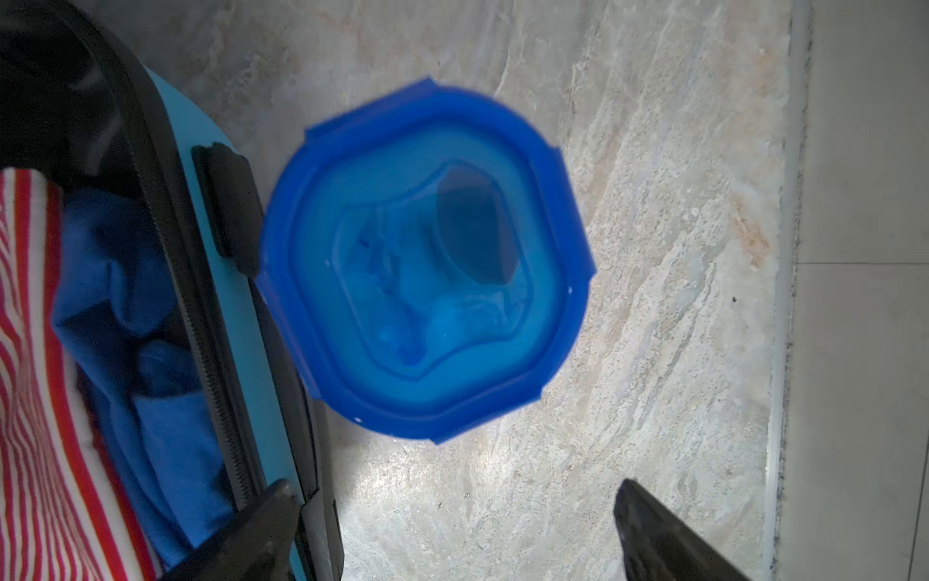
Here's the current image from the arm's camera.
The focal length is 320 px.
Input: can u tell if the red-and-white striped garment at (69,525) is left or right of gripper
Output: Left.
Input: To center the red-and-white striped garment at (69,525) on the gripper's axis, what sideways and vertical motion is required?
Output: It's 182 millimetres to the left and 69 millimetres down.
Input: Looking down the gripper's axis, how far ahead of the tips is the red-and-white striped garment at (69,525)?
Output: Roughly 36 millimetres ahead of the tips.
